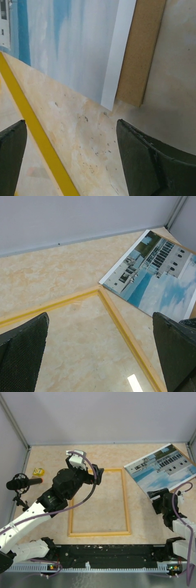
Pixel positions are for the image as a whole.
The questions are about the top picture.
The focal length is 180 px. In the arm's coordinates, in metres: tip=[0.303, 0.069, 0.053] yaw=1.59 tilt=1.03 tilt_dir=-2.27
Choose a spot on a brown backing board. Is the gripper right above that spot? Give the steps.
Brown backing board: at (140, 53)
Going straight down, the gripper lands at: (103, 113)
Gap right in the image ≈ 0.036 m
Gap up in the image ≈ 0.057 m
Image right, in the arm's axes = (cos(yaw), sin(yaw)) = (cos(1.59), sin(1.59)) = (-0.019, 1.000)
Image up, in the arm's axes = (-sin(yaw), cos(yaw)) = (-1.000, -0.019)
Move = gap right × image right + gap up × image up = 0.036 × (-0.019, 1.000) + 0.057 × (-1.000, -0.019) = (-0.058, 0.035) m
Target = tip + move = (0.303, 0.069) + (-0.058, 0.035) = (0.245, 0.104) m
Length of the move = √((-0.058)² + 0.035²) = 0.068 m
Lined up (within 0.02 m)? 0.068 ≥ 0.02, so no
